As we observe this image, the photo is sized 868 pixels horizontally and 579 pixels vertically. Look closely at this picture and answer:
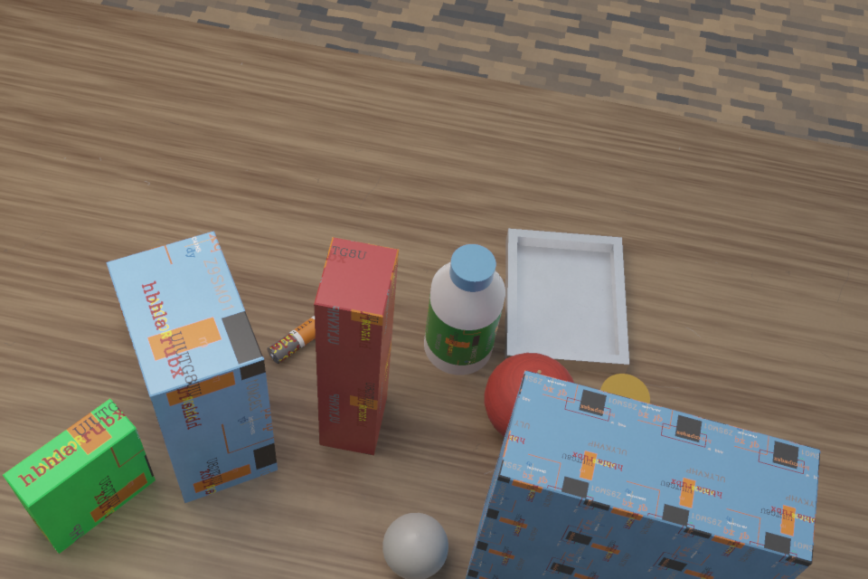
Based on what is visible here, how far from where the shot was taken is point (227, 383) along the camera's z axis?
0.62 meters

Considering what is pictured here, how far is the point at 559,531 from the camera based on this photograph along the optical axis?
58.4 cm

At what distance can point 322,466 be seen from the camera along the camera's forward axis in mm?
751

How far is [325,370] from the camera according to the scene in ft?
2.18

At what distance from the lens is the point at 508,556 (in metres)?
0.64

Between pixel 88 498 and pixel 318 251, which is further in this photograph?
pixel 318 251

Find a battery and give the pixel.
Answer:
[292,341]

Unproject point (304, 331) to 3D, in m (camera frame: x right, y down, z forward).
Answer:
(-0.095, 0.031, 0.791)

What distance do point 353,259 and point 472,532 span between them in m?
0.23

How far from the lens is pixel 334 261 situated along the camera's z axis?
616mm

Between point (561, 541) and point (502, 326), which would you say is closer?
point (561, 541)

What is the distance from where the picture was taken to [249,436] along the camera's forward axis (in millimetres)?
685

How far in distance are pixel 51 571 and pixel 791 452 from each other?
465 mm

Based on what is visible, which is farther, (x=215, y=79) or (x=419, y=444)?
(x=215, y=79)

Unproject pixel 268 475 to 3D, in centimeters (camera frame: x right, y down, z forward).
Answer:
(-11.4, 12.8, 74.5)

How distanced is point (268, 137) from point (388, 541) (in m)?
0.38

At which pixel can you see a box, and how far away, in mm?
(82, 475), 657 mm

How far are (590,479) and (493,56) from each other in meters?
1.59

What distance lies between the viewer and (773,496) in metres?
0.55
